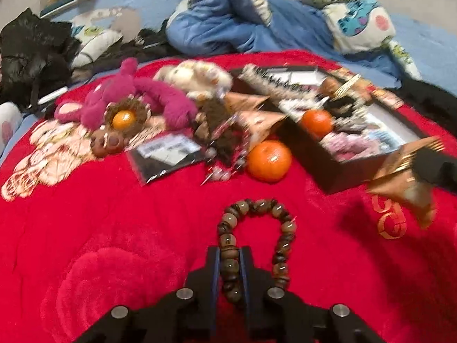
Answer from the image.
If some code reports x(the black barcode pouch) > x(the loose orange @ <269, 161>) for this photo, which way across the image, left or right, does its x-axis run?
a) left
b) right
a
Would a person facing the camera see the black barcode pouch to the left of the loose orange @ <269, 161>?
a) yes
b) no
b
If this photo were printed across a two-page spread, which page would the pink plush @ <147, 98> be on, left or right?
a) right
b) left
b
